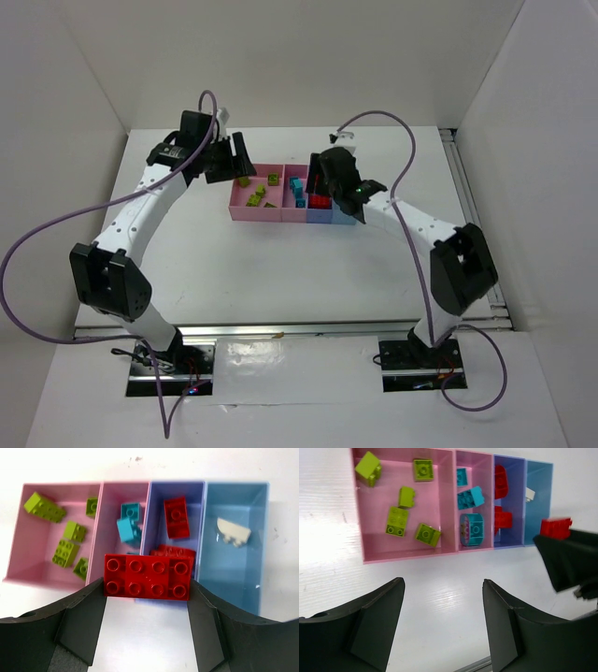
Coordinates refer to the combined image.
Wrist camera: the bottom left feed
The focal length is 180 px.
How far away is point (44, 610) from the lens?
0.267 ft

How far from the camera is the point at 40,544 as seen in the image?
0.347 meters

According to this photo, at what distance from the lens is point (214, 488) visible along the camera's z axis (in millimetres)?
246

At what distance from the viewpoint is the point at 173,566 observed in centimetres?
13.2

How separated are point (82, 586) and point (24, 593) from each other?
0.466 feet

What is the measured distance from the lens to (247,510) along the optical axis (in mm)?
286

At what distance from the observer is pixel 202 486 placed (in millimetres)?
246

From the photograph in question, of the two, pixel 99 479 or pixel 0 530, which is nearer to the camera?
pixel 99 479

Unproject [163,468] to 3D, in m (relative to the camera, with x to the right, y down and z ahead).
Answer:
(0.017, -0.165, 0.331)

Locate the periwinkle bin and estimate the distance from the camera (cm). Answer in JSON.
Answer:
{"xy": [158, 536], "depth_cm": 30.9}

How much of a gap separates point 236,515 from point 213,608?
24.8 cm

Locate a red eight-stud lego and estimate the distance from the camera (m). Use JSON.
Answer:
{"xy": [147, 576], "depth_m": 0.131}

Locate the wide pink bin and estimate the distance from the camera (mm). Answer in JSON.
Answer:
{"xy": [37, 555], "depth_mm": 342}

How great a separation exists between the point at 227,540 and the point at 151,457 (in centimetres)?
20.9

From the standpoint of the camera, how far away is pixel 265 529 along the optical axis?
0.214 metres

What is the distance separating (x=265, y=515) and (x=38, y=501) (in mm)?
336

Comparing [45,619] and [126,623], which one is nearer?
[45,619]

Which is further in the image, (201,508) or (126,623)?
(126,623)

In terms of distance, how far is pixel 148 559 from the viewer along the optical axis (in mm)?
131

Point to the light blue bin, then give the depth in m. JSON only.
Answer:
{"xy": [234, 569], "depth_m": 0.280}

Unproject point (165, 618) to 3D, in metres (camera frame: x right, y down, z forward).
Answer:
(0.019, 0.098, 0.296)

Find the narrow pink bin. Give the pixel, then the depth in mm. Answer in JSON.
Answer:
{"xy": [109, 509], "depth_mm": 293}
